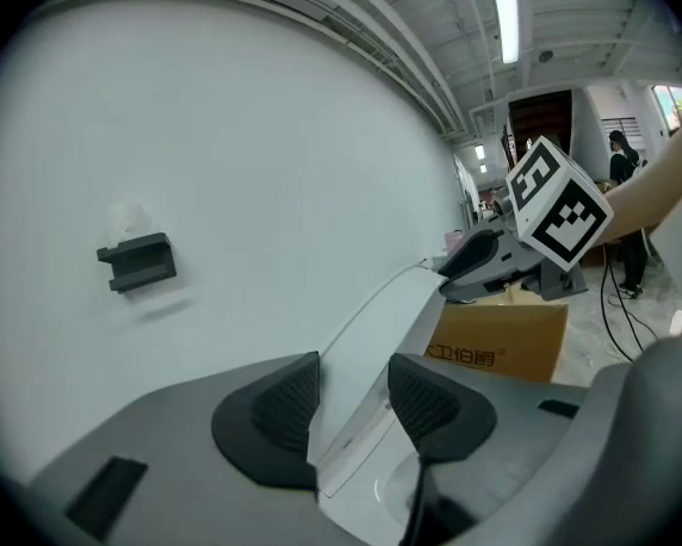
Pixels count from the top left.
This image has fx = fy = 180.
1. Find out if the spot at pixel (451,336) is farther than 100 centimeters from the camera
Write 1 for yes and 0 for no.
0
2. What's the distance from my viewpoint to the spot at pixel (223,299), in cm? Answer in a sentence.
The spot at pixel (223,299) is at a depth of 47.4 centimeters.
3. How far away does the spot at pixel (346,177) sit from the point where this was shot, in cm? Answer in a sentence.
Seen from the camera, the spot at pixel (346,177) lies at a depth of 83.4 centimeters.
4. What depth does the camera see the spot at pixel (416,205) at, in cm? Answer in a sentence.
The distance between the lens and the spot at pixel (416,205) is 140.3 centimeters.
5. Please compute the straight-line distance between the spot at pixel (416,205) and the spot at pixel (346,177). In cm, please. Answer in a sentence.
The real-world distance between the spot at pixel (416,205) and the spot at pixel (346,177) is approximately 85.0 centimeters.
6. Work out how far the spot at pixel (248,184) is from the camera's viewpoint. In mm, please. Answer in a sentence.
The range from the camera to the spot at pixel (248,184) is 523 millimeters.
